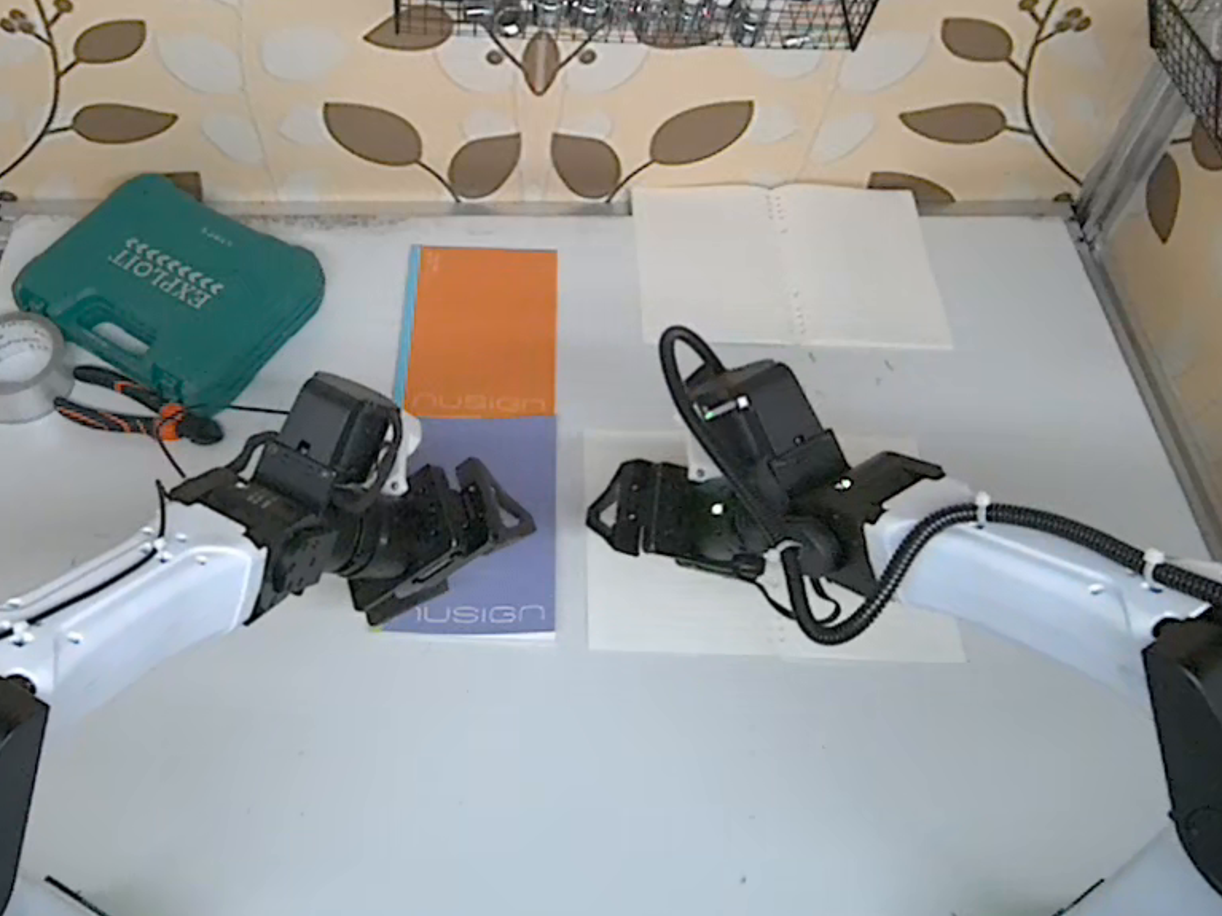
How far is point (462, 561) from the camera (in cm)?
77.2
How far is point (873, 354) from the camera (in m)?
1.09
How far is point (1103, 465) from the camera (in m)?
1.03
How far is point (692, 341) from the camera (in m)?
0.81
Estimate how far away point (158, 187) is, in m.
1.20
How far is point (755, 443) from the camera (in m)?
0.73
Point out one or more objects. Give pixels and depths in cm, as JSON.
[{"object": "green plastic tool case", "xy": [150, 284], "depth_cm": 110.6}, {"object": "clear tape roll", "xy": [18, 365], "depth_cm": 110.3}]
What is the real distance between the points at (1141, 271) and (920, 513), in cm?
75.8
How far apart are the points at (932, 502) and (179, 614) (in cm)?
40.1
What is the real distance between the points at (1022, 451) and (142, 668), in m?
0.81
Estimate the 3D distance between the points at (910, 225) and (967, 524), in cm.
67.8
